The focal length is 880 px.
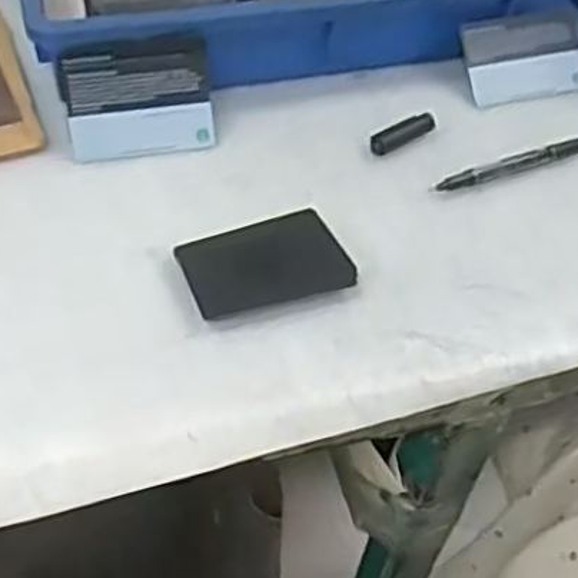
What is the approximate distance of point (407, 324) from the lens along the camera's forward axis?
0.464 meters

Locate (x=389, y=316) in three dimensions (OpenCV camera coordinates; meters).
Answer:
(0.052, 0.015, 0.466)

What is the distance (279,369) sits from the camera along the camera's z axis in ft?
1.432

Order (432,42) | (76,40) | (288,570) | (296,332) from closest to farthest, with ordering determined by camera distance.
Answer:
(296,332), (76,40), (432,42), (288,570)

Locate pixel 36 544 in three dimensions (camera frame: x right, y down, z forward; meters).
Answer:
(-0.313, 0.317, 1.055)

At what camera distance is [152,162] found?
527 millimetres

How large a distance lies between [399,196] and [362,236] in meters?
0.042

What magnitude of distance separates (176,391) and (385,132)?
22.6 cm

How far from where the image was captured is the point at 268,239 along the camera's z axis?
0.484m

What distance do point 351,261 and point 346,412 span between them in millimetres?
91

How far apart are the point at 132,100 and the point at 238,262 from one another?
0.131 m

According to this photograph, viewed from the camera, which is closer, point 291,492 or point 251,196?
point 251,196

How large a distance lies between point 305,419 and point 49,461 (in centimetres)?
12.2

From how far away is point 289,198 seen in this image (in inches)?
20.36

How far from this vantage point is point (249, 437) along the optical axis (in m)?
0.415

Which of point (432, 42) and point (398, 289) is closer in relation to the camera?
point (398, 289)

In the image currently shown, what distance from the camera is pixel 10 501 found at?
383mm

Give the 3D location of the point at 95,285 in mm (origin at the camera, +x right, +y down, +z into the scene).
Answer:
(-101, -2, 456)

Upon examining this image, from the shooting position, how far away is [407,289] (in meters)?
0.479

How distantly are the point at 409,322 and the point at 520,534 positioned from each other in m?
0.160

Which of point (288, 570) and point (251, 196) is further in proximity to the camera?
point (288, 570)

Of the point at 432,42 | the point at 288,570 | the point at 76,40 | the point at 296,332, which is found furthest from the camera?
the point at 288,570

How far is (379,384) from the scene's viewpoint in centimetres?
43.9
